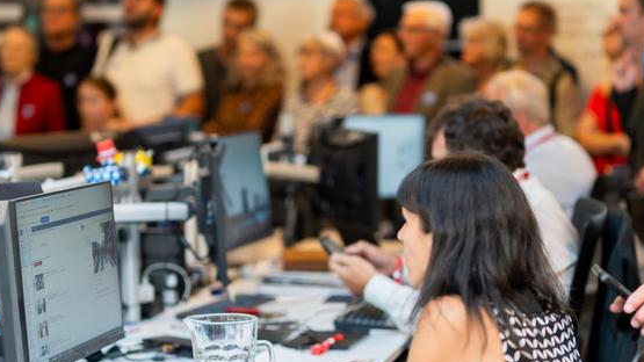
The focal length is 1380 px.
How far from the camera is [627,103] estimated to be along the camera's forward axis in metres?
6.49

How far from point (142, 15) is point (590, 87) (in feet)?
8.32

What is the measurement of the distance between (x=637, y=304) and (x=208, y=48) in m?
5.94

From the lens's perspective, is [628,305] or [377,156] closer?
[628,305]

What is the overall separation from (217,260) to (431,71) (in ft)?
10.9

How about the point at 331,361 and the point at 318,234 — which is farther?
the point at 318,234

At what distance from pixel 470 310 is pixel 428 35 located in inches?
185

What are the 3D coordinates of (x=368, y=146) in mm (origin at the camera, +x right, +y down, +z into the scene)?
(165, -122, 4887)

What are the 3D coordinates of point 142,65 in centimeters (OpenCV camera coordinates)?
(-96, -62, 734)

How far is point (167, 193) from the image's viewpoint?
12.7 feet

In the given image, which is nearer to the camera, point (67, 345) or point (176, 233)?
point (67, 345)

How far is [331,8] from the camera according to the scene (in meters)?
7.80

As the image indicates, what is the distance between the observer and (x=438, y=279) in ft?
7.65

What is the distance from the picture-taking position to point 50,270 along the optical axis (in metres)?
2.45

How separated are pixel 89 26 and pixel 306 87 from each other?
195 centimetres

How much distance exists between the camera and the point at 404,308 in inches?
137

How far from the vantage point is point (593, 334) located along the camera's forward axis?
3.59m

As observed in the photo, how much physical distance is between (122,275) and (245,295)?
55 cm

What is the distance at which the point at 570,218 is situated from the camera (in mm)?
4423

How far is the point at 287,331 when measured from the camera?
142 inches

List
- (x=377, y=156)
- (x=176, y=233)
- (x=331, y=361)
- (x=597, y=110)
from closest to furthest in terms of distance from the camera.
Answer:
(x=331, y=361) < (x=176, y=233) < (x=377, y=156) < (x=597, y=110)

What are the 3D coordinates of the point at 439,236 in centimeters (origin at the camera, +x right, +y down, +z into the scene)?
(20, 9, 238)

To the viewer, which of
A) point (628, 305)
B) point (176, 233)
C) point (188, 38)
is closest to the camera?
point (628, 305)
